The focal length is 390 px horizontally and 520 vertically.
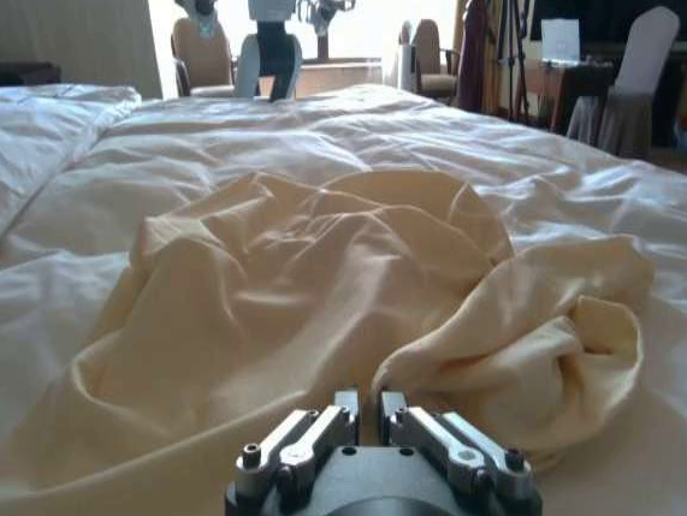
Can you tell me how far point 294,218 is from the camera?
42.8cm

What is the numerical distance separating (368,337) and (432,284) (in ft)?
0.29

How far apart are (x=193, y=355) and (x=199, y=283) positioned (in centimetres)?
4.9

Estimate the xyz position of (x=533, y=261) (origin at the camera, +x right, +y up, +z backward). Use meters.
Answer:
(0.181, -0.003, -0.368)

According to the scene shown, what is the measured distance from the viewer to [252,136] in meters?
0.92

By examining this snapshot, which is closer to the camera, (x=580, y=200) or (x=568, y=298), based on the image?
(x=568, y=298)

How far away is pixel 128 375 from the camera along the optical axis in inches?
10.51

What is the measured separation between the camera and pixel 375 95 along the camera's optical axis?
147.4cm

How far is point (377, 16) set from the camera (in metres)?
4.76

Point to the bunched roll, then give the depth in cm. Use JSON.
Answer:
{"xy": [537, 342], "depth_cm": 26.8}

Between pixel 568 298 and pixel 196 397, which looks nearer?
pixel 196 397

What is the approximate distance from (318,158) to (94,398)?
0.55 metres

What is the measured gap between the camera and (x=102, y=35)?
2844mm

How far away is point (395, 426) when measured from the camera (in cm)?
16.1

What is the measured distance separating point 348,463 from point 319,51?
193.34 inches

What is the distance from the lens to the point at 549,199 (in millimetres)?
567

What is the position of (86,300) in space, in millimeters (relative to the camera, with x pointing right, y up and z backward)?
(-252, -31, -383)

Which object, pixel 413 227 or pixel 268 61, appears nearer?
pixel 413 227
